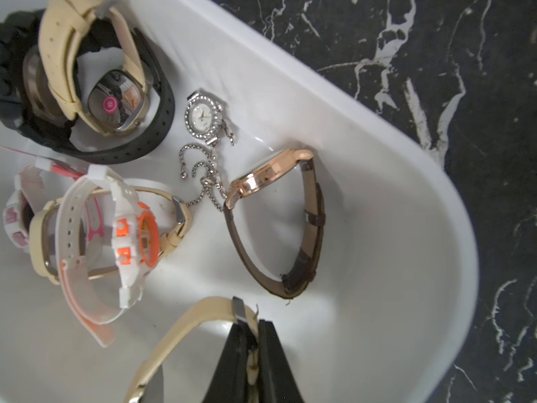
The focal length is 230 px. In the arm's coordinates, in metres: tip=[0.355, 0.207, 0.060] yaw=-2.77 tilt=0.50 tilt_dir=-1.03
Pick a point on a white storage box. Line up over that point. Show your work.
White storage box: at (14, 323)
Spot straight below the gripper: (264, 292)
Offset right in the picture: about -0.122 m
Offset up in the picture: about -0.005 m
Picture right, in the arm's axes = (cos(yaw), sin(yaw)) = (cos(-2.77), sin(-2.77)) = (-0.932, -0.363)
Picture up, in the arm's axes = (-sin(yaw), cos(yaw)) = (0.363, -0.932)
Move = offset right * picture right + offset up * picture up = -0.122 * (-0.932, -0.363) + (-0.005) * (0.363, -0.932) = (0.112, 0.049) m
New position = tip + move = (0.355, 0.207) + (0.112, 0.049) = (0.467, 0.256) m
Distance to move = sqrt(0.112^2 + 0.049^2) = 0.122 m
Lined up before moving (within 0.02 m)? 0.122 >= 0.02, so no
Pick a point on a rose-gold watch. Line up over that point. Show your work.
Rose-gold watch: at (287, 288)
Spot straight below the gripper: (264, 292)
Offset right in the picture: about 0.014 m
Offset up in the picture: about 0.008 m
Picture right, in the arm's axes = (cos(yaw), sin(yaw)) = (cos(-2.77), sin(-2.77)) = (-0.932, -0.363)
Picture up, in the arm's axes = (-sin(yaw), cos(yaw)) = (0.363, -0.932)
Move = offset right * picture right + offset up * picture up = 0.014 * (-0.932, -0.363) + 0.008 * (0.363, -0.932) = (-0.010, -0.013) m
New position = tip + move = (0.355, 0.207) + (-0.010, -0.013) = (0.345, 0.194) m
Distance to move = sqrt((-0.010)^2 + (-0.013)^2) = 0.016 m
Lined up before moving (within 0.02 m)? 0.016 < 0.02, so yes
